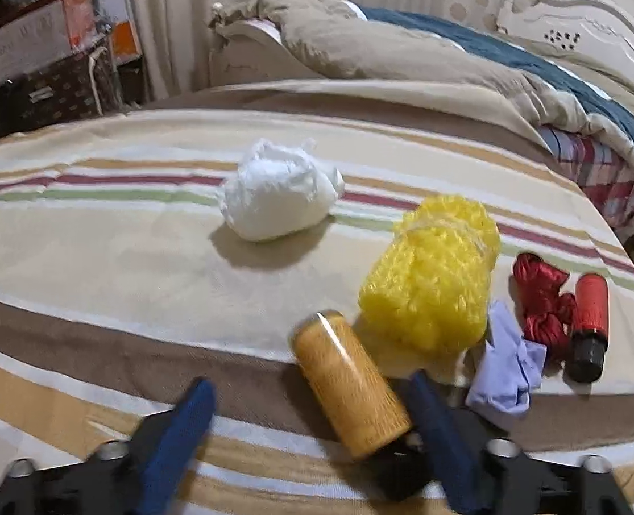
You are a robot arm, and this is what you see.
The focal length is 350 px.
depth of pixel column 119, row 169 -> 22.9 centimetres
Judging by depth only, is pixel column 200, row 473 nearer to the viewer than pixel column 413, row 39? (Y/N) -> Y
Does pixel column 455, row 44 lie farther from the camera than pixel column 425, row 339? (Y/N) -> Y
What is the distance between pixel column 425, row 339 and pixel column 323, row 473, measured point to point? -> 6.0 centimetres
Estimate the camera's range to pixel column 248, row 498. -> 9.5 centimetres
